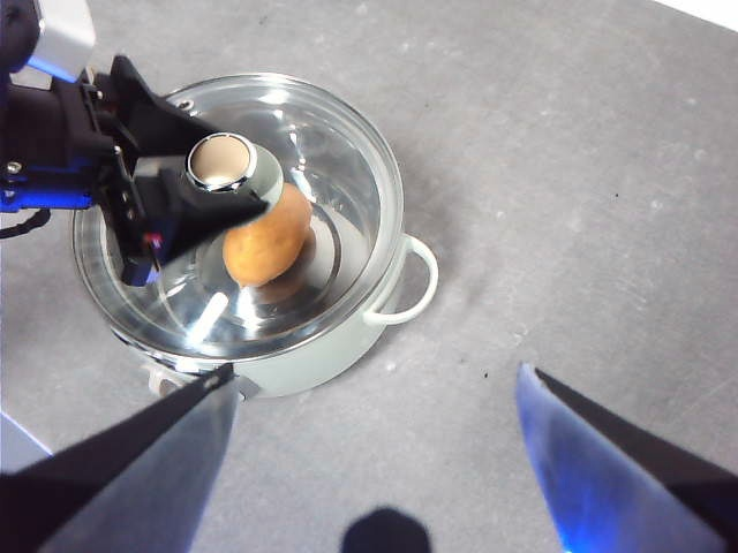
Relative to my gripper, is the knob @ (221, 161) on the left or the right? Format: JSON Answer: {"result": "left"}
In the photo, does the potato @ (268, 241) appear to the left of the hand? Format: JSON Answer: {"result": true}
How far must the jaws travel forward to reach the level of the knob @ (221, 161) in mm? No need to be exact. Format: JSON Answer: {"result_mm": 219}
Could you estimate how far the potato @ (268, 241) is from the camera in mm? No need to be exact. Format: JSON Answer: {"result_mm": 407}
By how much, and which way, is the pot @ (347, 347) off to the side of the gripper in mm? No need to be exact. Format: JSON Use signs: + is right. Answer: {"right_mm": -23}
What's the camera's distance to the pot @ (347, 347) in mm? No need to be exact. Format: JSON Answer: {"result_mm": 398}
